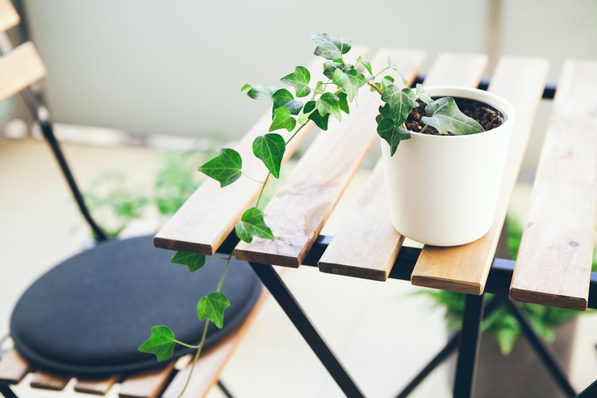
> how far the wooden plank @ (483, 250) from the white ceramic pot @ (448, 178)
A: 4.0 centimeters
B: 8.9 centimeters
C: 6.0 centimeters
B
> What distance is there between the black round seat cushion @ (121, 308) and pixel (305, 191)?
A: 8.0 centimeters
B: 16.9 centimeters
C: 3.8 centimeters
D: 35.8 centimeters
D
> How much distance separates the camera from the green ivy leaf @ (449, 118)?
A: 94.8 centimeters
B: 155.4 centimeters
A
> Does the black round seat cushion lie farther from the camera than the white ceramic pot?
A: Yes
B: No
A
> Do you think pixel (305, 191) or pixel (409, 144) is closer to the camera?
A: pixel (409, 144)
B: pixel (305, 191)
A
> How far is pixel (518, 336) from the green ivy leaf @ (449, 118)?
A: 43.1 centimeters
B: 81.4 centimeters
B
